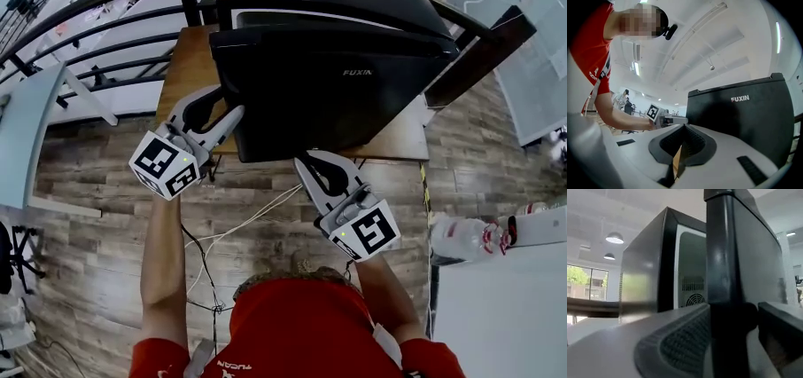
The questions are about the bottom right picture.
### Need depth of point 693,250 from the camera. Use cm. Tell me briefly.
Measured from the camera, point 693,250 is 29.8 centimeters away.

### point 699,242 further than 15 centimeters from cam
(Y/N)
Y

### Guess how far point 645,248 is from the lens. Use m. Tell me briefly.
Point 645,248 sits 0.240 meters from the camera.

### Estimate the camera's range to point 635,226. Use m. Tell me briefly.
Point 635,226 lies at roughly 5.608 meters from the camera.

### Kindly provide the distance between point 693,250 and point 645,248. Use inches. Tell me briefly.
In the real scene, point 693,250 and point 645,248 are separated by 4.3 inches, point to point.

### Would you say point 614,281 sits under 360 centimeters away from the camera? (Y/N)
N

